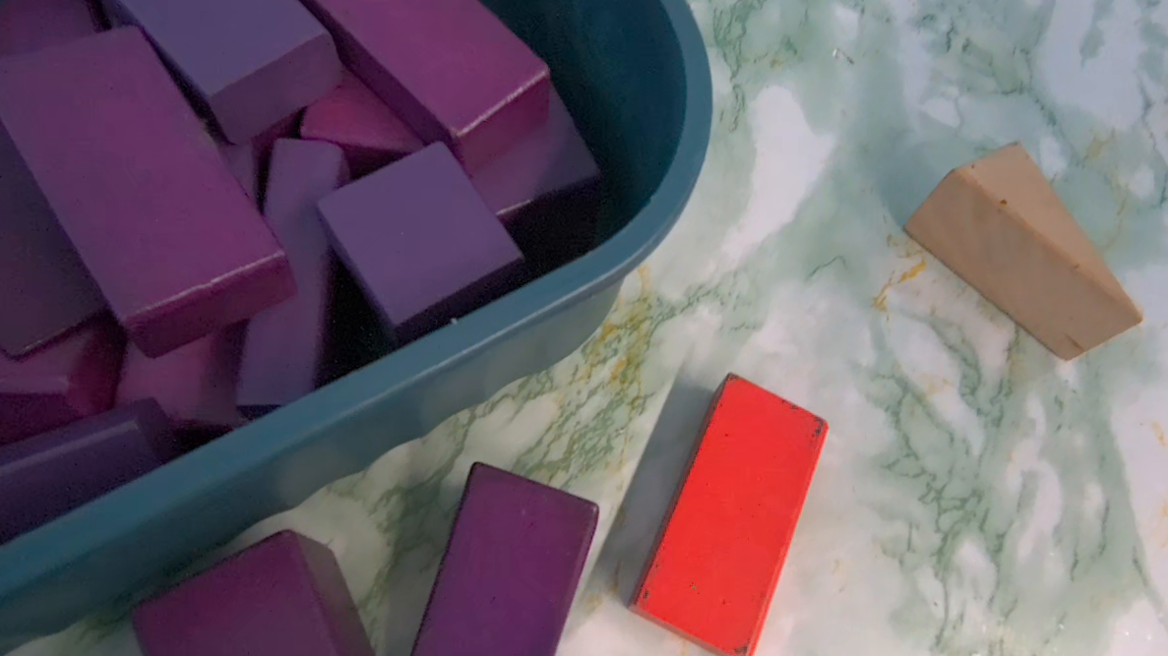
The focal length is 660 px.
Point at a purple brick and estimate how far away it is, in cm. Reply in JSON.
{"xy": [526, 527], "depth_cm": 14.7}
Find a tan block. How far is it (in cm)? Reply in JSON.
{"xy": [993, 219], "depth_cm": 19.4}
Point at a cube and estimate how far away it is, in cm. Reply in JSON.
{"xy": [251, 637], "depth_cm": 12.2}
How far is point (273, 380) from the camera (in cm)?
13.3
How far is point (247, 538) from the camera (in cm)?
15.2
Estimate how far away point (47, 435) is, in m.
0.126
